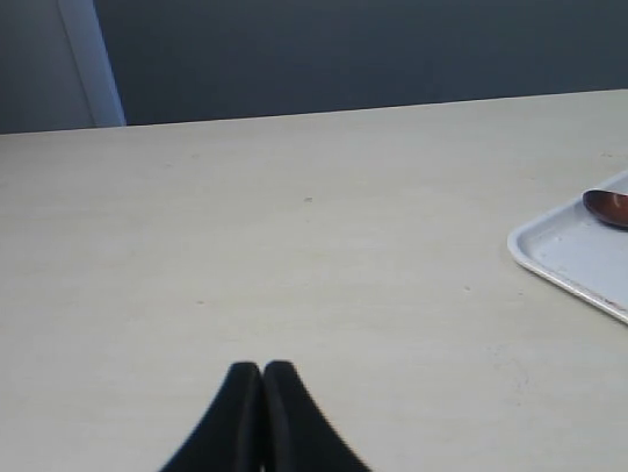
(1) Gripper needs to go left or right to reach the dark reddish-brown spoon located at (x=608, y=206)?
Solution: My answer: right.
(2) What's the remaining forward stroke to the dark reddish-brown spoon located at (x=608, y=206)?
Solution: 32.1 centimeters forward.
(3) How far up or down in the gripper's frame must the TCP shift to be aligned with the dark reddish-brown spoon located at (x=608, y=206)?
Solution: It's 4.8 centimeters down.
